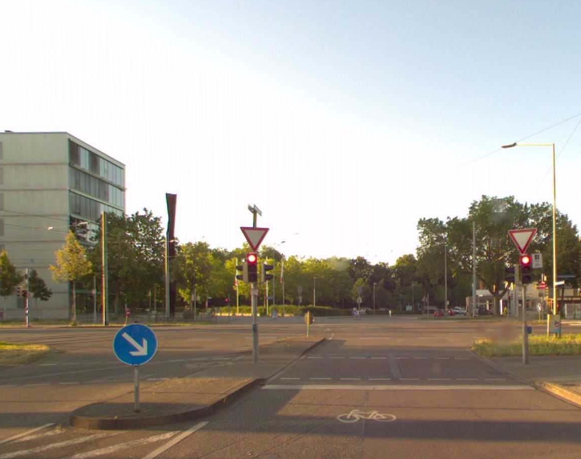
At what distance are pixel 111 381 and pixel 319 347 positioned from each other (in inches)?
364

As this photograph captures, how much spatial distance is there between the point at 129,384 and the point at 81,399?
1760 mm

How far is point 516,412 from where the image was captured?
6.52 metres

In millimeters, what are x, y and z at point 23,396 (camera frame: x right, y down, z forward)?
(-5185, 3335, 10454)

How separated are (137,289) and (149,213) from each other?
11369 millimetres

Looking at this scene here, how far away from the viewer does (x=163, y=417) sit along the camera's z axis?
270 inches

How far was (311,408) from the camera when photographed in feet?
24.7

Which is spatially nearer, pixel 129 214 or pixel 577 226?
pixel 577 226

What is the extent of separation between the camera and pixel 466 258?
71.8 meters

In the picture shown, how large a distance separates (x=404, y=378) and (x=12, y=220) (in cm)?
7886

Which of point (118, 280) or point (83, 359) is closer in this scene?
point (83, 359)

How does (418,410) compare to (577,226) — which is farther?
(577,226)

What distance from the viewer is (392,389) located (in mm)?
9089

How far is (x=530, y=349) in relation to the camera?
15.2 meters

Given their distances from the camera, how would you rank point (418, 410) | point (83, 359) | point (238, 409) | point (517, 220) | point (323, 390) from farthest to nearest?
point (517, 220)
point (83, 359)
point (323, 390)
point (238, 409)
point (418, 410)

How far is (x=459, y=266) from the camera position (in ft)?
233

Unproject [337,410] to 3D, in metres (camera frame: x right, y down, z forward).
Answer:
(0.73, 2.78, 7.29)

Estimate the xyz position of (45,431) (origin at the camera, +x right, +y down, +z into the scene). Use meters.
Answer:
(-3.21, 2.69, 6.91)

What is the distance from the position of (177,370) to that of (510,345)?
474 inches

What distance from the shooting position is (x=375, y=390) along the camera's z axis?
904cm

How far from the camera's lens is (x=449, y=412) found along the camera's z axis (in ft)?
22.4

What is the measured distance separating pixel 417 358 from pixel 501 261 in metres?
50.9

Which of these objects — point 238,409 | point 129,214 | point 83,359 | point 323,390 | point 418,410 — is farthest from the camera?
point 129,214
